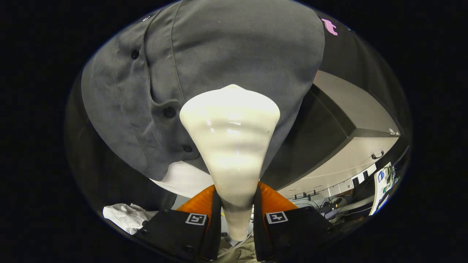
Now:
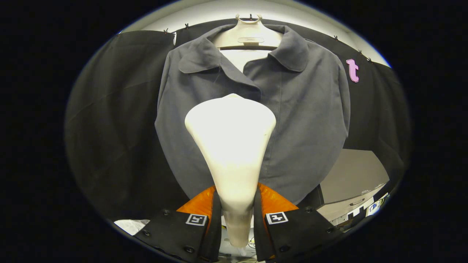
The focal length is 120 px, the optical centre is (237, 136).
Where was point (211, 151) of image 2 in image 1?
moved
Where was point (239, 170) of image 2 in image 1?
moved
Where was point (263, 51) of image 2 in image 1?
out of view
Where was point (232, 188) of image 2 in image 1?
moved
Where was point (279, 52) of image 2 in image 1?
out of view
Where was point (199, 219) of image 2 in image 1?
on the gripper
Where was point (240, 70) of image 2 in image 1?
out of view
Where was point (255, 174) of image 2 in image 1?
moved
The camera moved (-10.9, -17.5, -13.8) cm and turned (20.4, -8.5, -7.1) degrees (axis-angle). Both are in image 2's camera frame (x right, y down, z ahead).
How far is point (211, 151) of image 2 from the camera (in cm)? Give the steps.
Match in image 1: it moved, so can't triangulate
Estimated depth ≈ 11.3 cm
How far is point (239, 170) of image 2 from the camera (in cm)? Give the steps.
Match in image 1: it moved, so can't triangulate
Estimated depth ≈ 11.1 cm
